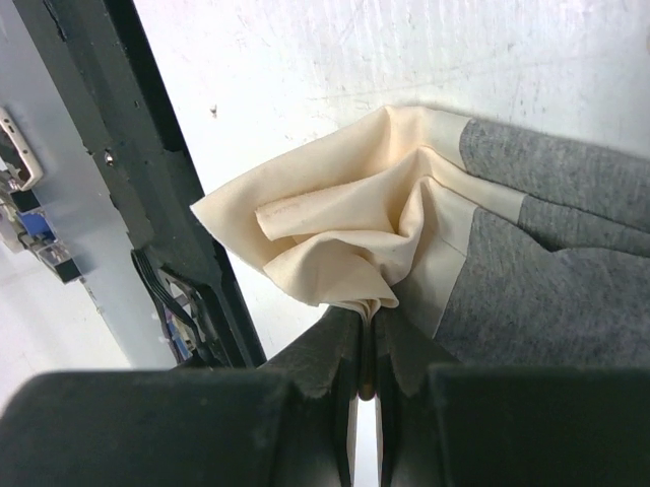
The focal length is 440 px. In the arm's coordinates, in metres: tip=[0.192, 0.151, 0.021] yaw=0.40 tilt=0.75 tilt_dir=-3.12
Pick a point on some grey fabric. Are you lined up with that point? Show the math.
Grey fabric: at (642, 273)
Going straight down, the gripper lands at: (382, 284)
Error right in the image ≈ 0.071 m
Error up in the image ≈ 0.048 m
Image right, in the arm's axes = (cos(yaw), sin(yaw)) = (cos(0.40), sin(0.40)) = (0.921, 0.389)
Image up, in the arm's axes = (-sin(yaw), cos(yaw)) = (-0.389, 0.921)
Move = error right × image right + error up × image up = 0.071 × (0.921, 0.389) + 0.048 × (-0.389, 0.921) = (0.047, 0.072) m
Goal = tip + move = (0.192, 0.151) + (0.047, 0.072) = (0.239, 0.223) m
Length of the move = √(0.047² + 0.072²) = 0.086 m
Lined up (within 0.02 m)? 0.086 ≥ 0.02, so no
